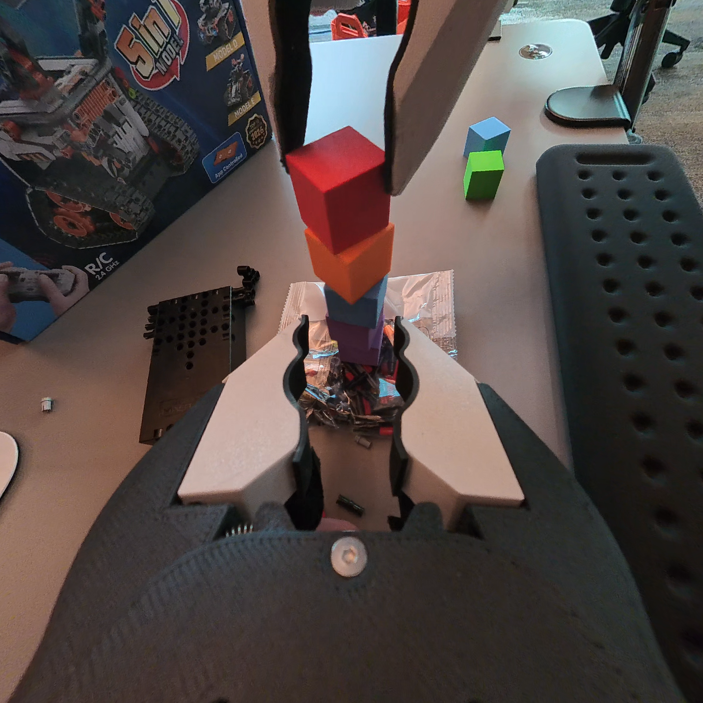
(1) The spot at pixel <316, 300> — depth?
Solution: about 22.8 centimeters
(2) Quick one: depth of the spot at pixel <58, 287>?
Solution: about 24.5 centimeters
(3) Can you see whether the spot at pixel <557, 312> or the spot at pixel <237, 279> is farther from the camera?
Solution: the spot at pixel <237, 279>
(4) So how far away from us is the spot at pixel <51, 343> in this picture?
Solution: about 24.7 centimeters
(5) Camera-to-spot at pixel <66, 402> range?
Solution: about 22.1 centimeters
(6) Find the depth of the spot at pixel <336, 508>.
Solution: about 16.9 centimeters
